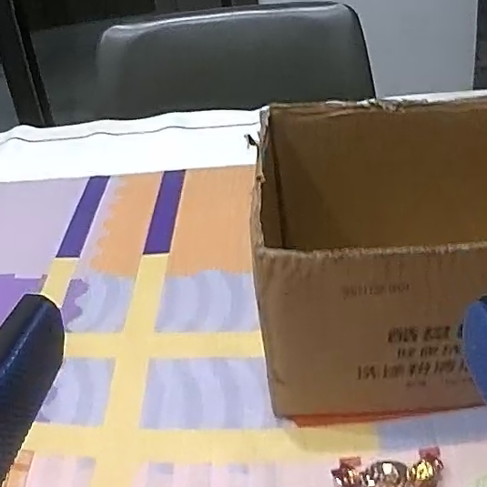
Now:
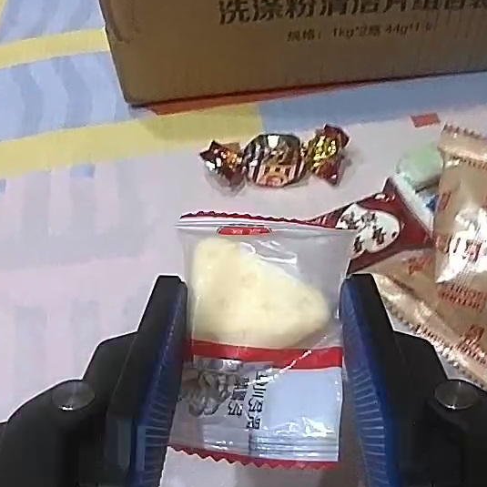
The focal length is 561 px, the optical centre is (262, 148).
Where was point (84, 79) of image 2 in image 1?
[238, 384]
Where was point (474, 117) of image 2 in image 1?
out of view
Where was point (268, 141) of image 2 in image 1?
[383, 468]
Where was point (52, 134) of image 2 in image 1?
[212, 431]
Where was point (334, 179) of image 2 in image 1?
out of view
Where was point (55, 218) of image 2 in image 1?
out of view
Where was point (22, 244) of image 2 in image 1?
out of view
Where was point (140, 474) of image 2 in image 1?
on the gripper
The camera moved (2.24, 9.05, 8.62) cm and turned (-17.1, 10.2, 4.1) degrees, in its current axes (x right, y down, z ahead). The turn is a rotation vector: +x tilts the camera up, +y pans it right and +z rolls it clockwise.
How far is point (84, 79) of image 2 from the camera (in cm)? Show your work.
In image 1: (238, 384)
Lens distortion: too large to triangulate
Estimated depth ≈ 29.7 cm
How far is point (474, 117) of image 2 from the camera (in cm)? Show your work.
In image 1: out of view, so can't triangulate
Estimated depth ≈ 26.8 cm
